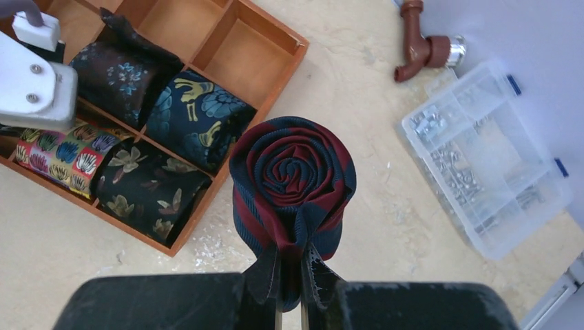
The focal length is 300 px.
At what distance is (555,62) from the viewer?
28.4 cm

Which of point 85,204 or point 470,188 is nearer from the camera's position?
point 85,204

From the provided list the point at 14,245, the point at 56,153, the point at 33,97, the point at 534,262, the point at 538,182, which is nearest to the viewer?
the point at 33,97

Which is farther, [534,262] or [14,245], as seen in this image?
[534,262]

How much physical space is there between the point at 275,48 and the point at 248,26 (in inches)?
1.55

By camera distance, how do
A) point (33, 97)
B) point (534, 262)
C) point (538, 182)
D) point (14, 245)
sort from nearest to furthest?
1. point (33, 97)
2. point (14, 245)
3. point (538, 182)
4. point (534, 262)

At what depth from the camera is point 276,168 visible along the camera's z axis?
14.7cm

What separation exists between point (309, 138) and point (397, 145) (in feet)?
0.820

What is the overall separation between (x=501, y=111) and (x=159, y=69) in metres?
0.385

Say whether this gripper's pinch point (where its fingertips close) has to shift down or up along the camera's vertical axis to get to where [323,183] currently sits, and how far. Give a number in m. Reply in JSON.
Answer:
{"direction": "up", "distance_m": 0.029}

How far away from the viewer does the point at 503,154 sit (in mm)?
372

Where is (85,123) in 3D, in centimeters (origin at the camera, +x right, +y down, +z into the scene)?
(-18.9, -4.1, 26.5)

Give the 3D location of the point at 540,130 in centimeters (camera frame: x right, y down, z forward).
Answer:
(29.1, -4.5, 35.3)

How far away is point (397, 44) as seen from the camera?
14.56 inches

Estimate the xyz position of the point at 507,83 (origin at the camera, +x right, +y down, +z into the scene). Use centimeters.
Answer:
(24.3, -9.9, 34.2)

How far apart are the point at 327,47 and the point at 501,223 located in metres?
0.303

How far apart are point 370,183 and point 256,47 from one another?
0.213 m

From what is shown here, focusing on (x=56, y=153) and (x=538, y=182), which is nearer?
(x=56, y=153)

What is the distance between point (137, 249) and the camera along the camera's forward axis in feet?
1.112

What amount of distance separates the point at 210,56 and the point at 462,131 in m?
0.309

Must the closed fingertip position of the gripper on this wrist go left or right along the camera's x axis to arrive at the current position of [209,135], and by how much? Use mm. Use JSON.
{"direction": "left", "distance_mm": 75}

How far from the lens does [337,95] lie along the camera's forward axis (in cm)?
36.3

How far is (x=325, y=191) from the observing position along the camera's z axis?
0.472ft

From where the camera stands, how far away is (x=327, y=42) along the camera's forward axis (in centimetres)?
35.9

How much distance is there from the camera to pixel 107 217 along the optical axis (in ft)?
0.892

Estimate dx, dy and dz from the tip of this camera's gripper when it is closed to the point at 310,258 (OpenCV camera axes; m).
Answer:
(0.007, -0.002, -0.032)

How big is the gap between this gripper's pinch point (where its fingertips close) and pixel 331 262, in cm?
24.0
